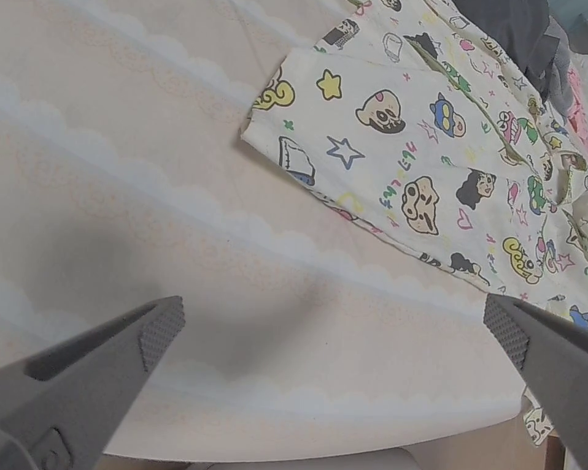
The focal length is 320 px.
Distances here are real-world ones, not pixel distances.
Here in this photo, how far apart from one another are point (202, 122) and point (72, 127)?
0.067 metres

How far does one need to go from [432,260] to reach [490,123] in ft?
0.700

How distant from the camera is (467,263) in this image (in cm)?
23.6

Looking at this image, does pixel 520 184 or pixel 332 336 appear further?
pixel 520 184

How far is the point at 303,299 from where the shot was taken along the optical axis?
174 mm

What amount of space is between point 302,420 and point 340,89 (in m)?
0.205

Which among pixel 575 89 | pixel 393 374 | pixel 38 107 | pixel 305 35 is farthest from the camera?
pixel 575 89

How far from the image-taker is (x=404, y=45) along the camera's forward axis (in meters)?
0.272

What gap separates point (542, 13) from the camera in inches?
12.99

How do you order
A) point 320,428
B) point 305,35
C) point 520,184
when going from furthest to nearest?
point 520,184, point 305,35, point 320,428

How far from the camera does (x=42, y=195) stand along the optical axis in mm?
123

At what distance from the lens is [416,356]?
0.203 meters

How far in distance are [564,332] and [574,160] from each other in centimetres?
53.9

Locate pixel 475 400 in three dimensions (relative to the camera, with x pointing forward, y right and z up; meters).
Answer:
(0.224, 0.135, -0.139)

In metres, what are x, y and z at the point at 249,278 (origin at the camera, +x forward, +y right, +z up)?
(0.163, -0.022, -0.022)

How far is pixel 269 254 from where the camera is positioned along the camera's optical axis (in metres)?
0.170

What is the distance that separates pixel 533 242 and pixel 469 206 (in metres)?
0.139

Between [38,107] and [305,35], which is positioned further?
[305,35]

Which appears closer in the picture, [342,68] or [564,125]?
[342,68]

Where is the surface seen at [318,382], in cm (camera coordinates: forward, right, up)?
(16.9, 1.1, -7.9)

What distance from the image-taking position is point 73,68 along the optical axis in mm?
134

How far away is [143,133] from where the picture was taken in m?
0.149

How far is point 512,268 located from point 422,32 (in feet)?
0.926
